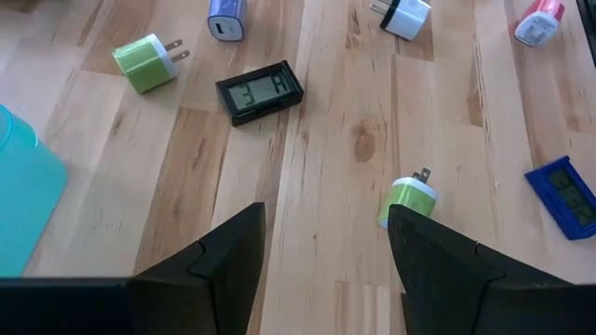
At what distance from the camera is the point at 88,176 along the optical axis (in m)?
0.214

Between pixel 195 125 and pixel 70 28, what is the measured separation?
0.140m

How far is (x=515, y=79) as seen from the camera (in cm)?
29.9

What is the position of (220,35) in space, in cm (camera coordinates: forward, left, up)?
(26.1, 6.9, 11.8)

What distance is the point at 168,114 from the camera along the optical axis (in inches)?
9.35

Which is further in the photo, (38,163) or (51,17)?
(51,17)

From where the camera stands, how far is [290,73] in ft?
0.813

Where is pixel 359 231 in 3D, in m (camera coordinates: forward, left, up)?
(0.226, -0.045, -0.045)

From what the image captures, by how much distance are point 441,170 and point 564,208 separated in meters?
0.101

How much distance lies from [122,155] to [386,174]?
0.668ft

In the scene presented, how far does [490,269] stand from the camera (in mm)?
62

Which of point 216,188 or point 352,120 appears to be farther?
point 352,120

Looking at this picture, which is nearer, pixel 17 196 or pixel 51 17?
pixel 17 196

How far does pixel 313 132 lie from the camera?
0.249m

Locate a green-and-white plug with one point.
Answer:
(408, 201)

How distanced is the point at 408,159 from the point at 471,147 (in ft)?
0.207

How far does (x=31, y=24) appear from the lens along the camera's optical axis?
248 mm

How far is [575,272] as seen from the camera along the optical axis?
0.778 feet
